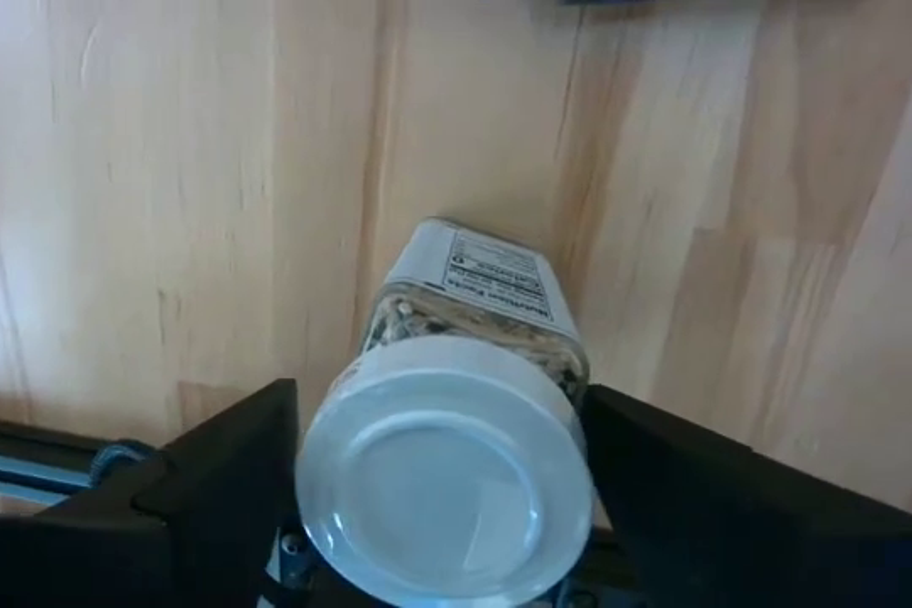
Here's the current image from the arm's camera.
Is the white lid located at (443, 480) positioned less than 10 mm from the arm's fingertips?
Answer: No.
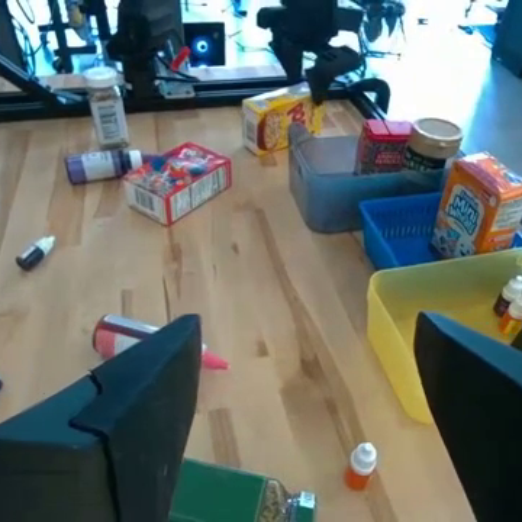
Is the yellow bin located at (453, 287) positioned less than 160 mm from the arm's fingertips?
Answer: No.
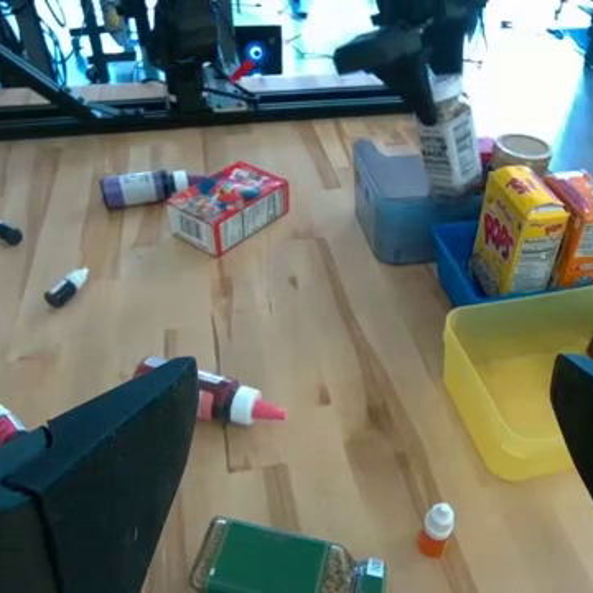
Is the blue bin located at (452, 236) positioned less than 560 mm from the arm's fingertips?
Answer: Yes.
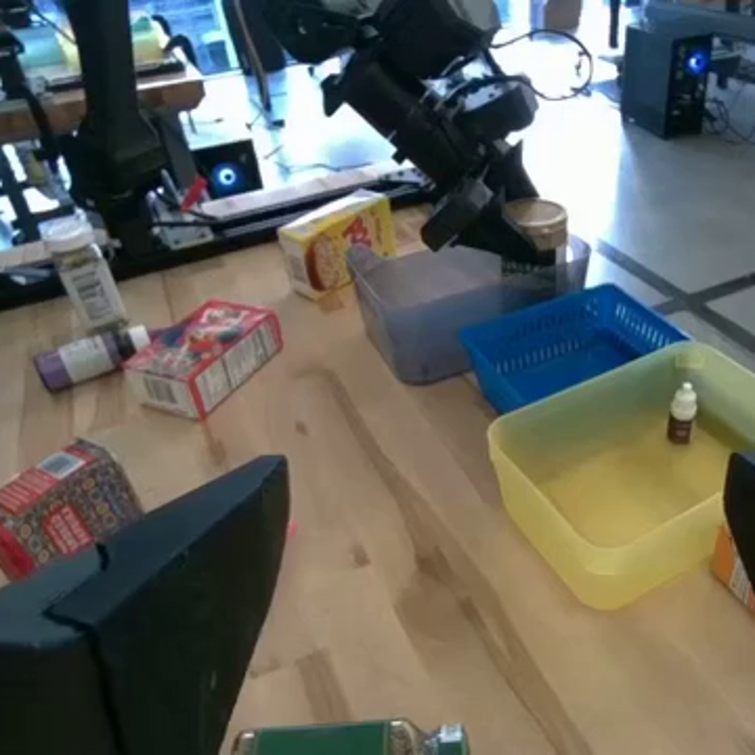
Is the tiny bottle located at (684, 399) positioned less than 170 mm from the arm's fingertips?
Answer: No.
